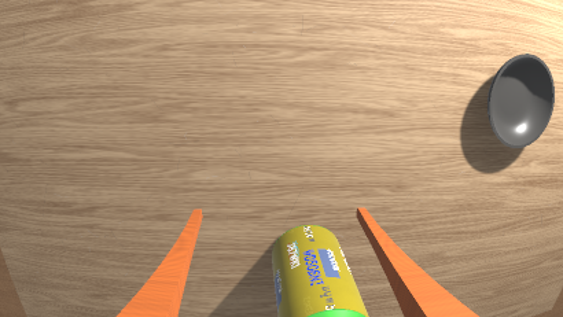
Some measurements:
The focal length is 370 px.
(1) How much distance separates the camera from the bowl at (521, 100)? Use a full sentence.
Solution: Relative to the camera, the bowl at (521, 100) sits at a depth of 31.2 cm.
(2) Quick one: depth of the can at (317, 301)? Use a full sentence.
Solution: Judging by eye, the can at (317, 301) is 23.5 cm from the camera.
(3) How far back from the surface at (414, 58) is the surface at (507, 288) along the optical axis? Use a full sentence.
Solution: In this image, the surface at (507, 288) is behind the surface at (414, 58) by roughly 11.4 cm.
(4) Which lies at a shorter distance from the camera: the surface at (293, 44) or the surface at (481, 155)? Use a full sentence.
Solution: Looking at the surface at (293, 44) and the surface at (481, 155), the camera sits closer to the surface at (293, 44).
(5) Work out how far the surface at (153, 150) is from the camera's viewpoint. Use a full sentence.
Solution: The estimated depth of the surface at (153, 150) from the camera is 29.7 cm.
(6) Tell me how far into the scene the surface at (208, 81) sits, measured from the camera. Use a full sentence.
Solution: From the viewpoint of this photo, the surface at (208, 81) is 28.3 cm away.
